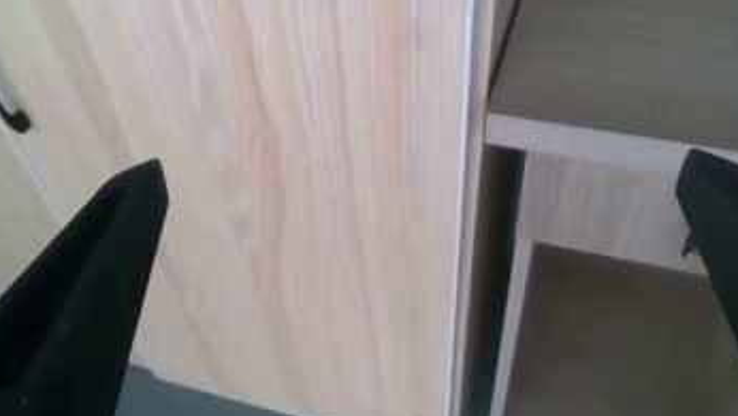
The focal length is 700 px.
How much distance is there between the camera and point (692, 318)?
945 millimetres

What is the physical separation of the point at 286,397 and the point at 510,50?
1.856 feet

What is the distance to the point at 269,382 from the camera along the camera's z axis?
867mm

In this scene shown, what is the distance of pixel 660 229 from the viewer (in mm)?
505

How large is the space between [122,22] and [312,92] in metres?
0.141

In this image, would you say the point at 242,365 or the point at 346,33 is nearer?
the point at 346,33

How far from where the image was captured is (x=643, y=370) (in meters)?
0.910

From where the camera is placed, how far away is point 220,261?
0.679 m

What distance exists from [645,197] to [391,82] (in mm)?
194

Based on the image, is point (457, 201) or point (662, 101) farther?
point (457, 201)

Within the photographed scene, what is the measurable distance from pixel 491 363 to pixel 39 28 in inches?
25.21

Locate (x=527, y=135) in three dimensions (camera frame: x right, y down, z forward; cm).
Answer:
(10.4, -4.7, 46.0)

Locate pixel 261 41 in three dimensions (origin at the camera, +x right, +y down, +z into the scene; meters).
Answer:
(-0.071, -0.110, 0.461)

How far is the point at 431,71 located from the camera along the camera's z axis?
0.445 m

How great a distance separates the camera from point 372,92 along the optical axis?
47.0 cm

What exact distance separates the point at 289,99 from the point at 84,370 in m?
0.412

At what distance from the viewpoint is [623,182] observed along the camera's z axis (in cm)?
48.2

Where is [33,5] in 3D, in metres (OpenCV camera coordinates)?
(-0.240, -0.145, 0.492)

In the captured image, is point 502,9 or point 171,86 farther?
point 171,86

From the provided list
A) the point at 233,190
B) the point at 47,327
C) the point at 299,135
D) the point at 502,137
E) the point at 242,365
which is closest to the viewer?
the point at 47,327

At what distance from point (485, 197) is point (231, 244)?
24.7 centimetres

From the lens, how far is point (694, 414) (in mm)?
874

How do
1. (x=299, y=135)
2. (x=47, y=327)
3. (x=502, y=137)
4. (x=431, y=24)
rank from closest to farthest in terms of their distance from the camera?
(x=47, y=327) < (x=431, y=24) < (x=502, y=137) < (x=299, y=135)
